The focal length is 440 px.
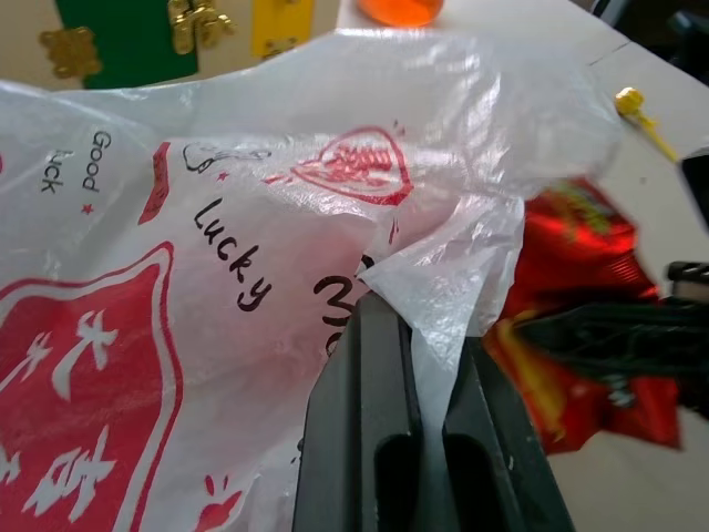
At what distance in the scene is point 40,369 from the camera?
0.426 ft

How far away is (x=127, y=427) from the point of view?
11.9 centimetres

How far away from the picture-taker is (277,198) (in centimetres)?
12.4

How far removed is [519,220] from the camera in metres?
0.09

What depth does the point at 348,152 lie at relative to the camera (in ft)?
0.46

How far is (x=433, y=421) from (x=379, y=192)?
0.07 metres

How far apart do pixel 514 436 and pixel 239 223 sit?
92 mm

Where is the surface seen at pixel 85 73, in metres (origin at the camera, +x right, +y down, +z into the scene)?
(-0.144, -0.104, 0.232)

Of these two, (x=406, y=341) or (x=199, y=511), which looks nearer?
(x=406, y=341)

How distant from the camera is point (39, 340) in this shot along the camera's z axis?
13.6cm

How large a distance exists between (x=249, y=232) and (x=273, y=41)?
0.22 metres

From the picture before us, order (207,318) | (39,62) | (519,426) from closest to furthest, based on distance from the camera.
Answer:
(519,426), (207,318), (39,62)

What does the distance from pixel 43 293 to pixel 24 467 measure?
0.176 feet

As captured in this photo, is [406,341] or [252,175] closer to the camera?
[406,341]

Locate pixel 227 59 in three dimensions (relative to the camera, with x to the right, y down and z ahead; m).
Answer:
(-0.081, -0.135, 0.280)

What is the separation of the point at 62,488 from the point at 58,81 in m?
0.20

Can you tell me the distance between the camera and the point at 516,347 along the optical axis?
0.15m

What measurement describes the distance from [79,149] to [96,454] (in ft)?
0.35

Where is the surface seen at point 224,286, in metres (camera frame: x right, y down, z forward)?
(-0.036, 0.005, 0.121)

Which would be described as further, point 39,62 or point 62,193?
point 39,62

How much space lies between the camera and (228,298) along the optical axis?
12.0 centimetres

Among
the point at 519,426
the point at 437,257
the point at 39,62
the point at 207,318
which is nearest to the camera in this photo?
the point at 519,426

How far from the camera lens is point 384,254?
0.10 metres
